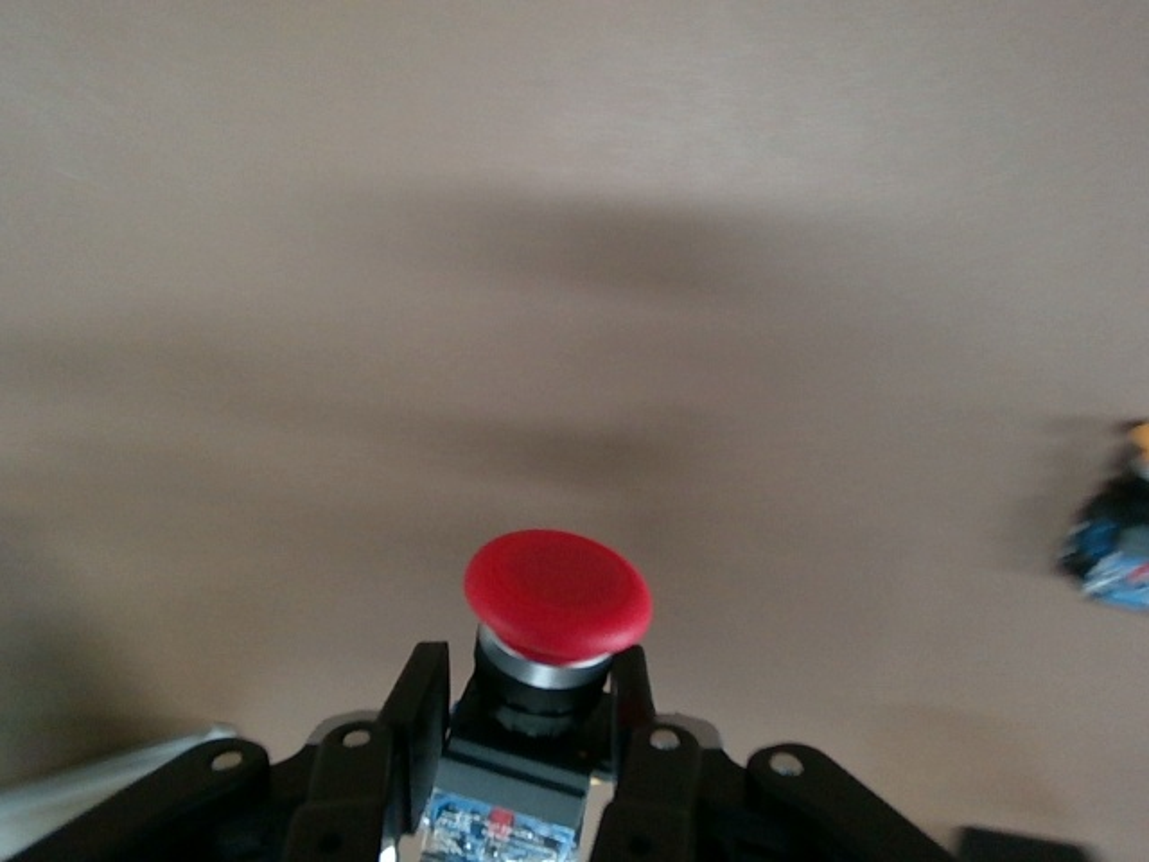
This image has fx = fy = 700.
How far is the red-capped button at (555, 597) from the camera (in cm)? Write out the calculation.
True size ≈ 3.6 cm
Endpoints: (467, 597), (649, 597)
Size in pixels = 649 - 467 = 182 px
Distance from the camera = focal length * true size / size in pixels = 700 * 3.6 / 182 = 13.8 cm
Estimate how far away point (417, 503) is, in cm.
36.6
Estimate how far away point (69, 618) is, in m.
0.426
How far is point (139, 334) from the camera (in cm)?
35.3
